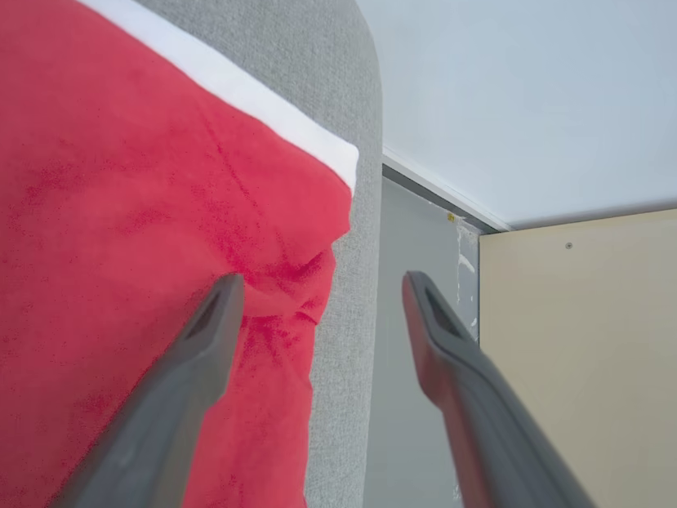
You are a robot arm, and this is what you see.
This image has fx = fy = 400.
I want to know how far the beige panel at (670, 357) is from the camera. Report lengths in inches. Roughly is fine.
27 inches
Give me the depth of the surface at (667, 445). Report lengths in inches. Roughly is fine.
25 inches
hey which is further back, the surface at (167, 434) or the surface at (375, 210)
The surface at (375, 210)
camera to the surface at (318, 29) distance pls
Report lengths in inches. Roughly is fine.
9 inches
